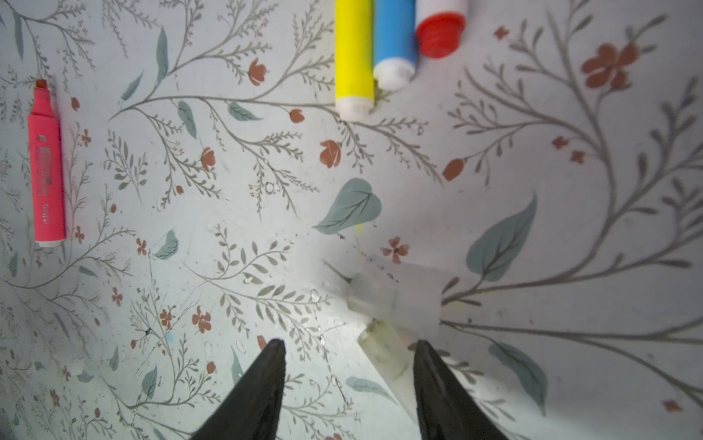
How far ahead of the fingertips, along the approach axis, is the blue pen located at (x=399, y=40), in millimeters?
38 millimeters ahead.

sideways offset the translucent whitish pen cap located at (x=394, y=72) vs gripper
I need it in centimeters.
From here, 1.7 centimeters right.

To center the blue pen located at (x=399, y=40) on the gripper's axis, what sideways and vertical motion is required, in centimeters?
Move 1.9 centimeters right and 9.9 centimeters up.

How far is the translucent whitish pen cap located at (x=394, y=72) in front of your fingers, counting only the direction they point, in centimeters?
I'd say 3.7 centimeters.

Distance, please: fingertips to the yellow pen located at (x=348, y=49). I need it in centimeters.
Something like 10.8 centimeters.

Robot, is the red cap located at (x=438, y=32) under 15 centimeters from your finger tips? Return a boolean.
True

